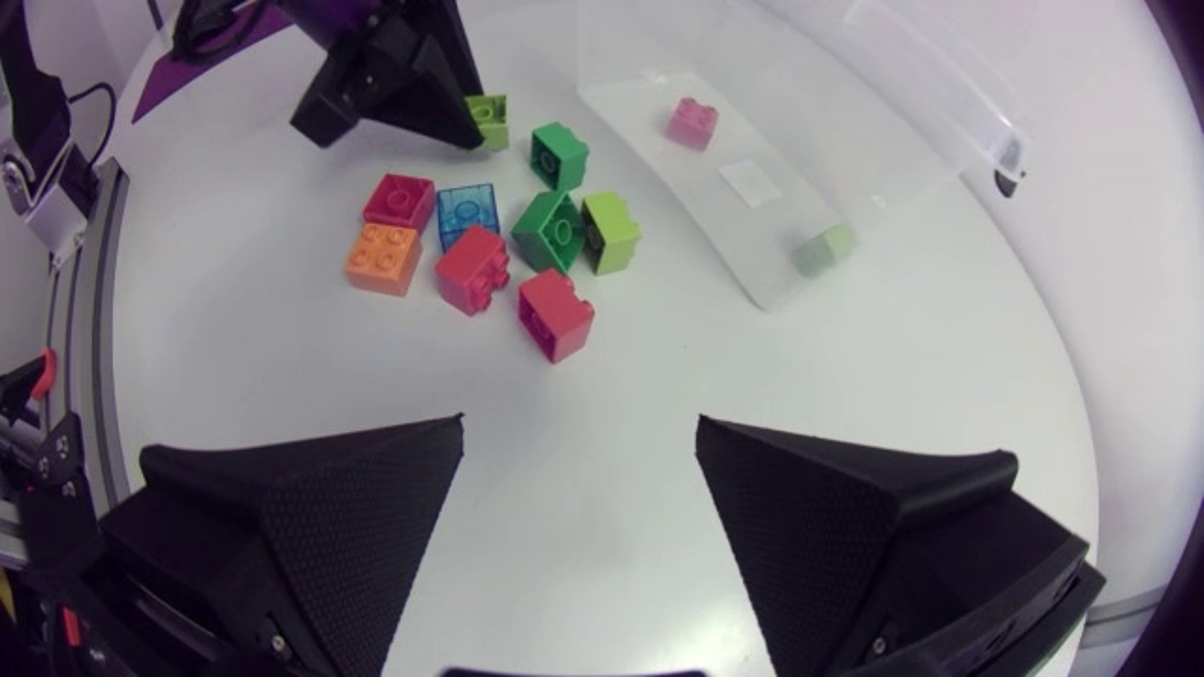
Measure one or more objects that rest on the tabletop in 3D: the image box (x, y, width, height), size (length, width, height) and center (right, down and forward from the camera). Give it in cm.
red toy block: [519, 269, 75, 94]; [3.4, 2.3, 3.2]; [-2.2, -0.8, 20.0] cm
red toy block: [435, 224, 75, 92]; [3.3, 2.5, 3.1]; [-6.2, -3.0, 20.2] cm
orange toy block: [344, 224, 77, 71]; [3.5, 3.1, 2.2]; [-11.3, -3.9, 20.2] cm
red toy block: [363, 175, 72, 58]; [3.8, 3.4, 2.4]; [-11.3, -7.1, 21.5] cm

